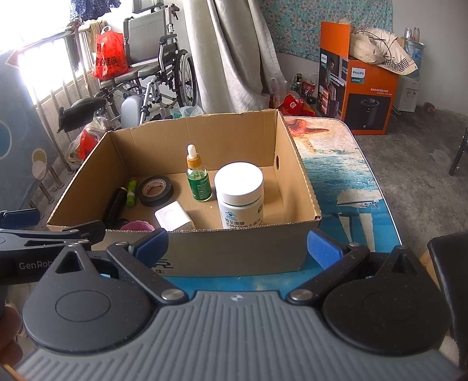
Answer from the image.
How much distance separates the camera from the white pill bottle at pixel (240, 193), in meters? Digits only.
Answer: 0.220
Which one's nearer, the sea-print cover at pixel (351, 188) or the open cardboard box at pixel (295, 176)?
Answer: open cardboard box
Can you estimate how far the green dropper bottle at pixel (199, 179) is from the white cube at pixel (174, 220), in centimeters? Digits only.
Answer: 7.3
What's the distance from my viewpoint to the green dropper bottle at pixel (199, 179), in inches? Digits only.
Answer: 13.0
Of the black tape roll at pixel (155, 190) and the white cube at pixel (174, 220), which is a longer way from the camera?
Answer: black tape roll
